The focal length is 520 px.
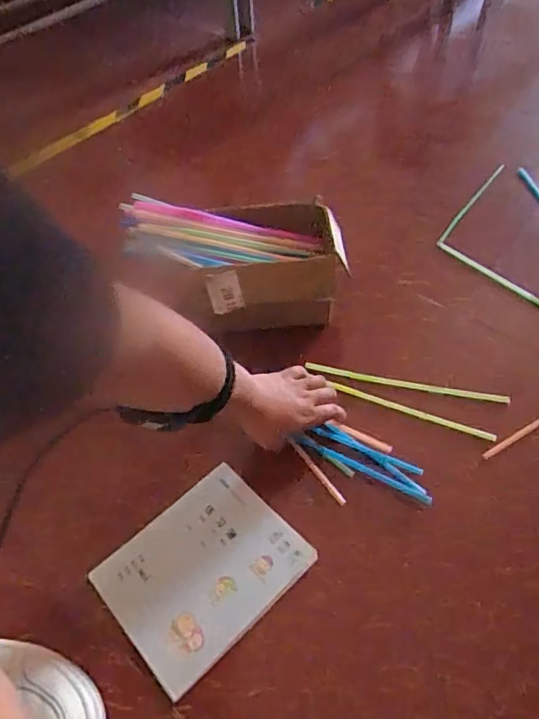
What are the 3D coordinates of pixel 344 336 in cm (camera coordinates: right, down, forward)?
(10.5, -3.2, 73.6)

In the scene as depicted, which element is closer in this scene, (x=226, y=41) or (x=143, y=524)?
(x=143, y=524)

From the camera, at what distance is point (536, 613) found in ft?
1.66

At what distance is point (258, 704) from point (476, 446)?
14.20 inches

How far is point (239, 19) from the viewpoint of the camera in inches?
52.02

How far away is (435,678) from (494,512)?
0.18 meters

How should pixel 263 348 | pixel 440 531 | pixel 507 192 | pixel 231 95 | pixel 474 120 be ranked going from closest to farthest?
pixel 440 531, pixel 263 348, pixel 507 192, pixel 474 120, pixel 231 95

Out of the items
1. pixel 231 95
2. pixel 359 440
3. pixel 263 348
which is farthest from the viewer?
pixel 231 95

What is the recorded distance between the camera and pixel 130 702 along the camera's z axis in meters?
0.47

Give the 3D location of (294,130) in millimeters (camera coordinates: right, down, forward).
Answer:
(68, -622, 1421)

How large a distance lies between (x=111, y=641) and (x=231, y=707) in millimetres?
130

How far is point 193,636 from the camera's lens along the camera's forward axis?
0.51 m

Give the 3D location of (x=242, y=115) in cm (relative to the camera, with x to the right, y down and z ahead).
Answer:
(-7.3, -65.3, 140.1)

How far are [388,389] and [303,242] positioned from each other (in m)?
0.23

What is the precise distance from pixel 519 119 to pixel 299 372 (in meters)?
0.78

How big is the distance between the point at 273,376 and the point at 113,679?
0.34m

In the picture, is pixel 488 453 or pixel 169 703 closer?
pixel 169 703

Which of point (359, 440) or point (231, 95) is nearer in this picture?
point (359, 440)

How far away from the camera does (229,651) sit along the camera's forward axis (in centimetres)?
49.8

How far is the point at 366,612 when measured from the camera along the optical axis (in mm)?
518

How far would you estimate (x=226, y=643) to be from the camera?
0.50m

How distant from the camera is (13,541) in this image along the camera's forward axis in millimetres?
548

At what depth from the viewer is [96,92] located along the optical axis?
4.275ft
